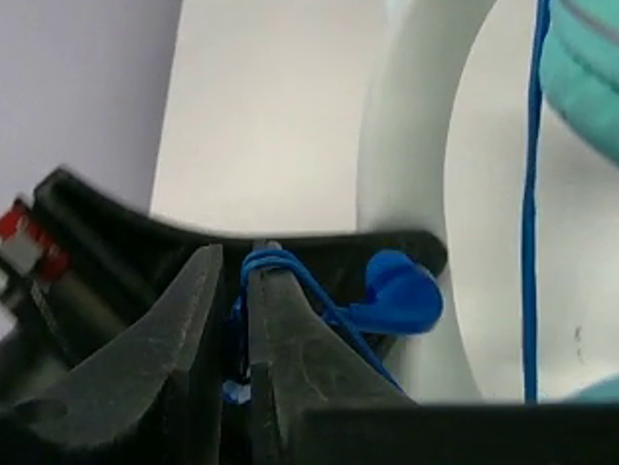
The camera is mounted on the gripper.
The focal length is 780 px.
- Depth reading at the point at [509, 347] in metres? Roughly is fine. Just the number.
= 0.33
- If you stretched a string from the point at [509, 347] straight to the point at [0, 300], how long would it be in metres? Roughly is fine. Just the number.
= 0.22
- Who is nearer to the camera, the point at [0, 300] or the point at [560, 184]?
= point at [0, 300]
- So how far away from us is the point at [284, 117] in this picture in metres? Roughly is fine. Just the number.
= 0.50
